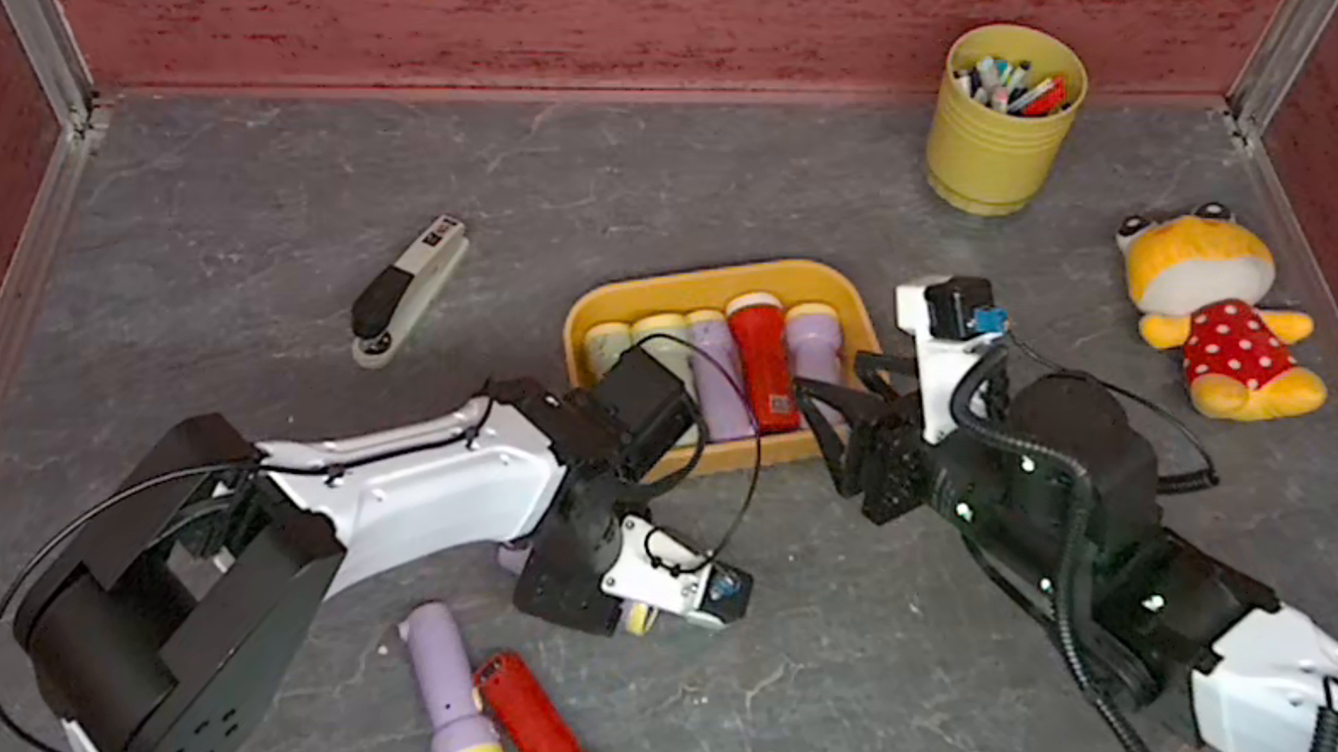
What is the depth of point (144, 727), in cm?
46.8
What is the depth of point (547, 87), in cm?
126.4
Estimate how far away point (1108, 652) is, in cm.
60.6
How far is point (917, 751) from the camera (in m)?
0.847
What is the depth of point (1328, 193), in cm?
116.5
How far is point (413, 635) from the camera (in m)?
0.864
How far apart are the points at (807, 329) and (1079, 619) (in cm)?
42.3
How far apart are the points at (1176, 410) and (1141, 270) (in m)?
0.121
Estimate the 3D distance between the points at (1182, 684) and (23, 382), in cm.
89.3
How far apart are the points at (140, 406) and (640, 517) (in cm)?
44.3
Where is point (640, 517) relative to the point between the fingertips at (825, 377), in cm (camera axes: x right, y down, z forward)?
-12.1, 9.8, 2.7
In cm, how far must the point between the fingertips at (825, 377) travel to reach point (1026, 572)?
18.9
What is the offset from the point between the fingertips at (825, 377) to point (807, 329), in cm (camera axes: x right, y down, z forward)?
2.1, -1.2, 20.9
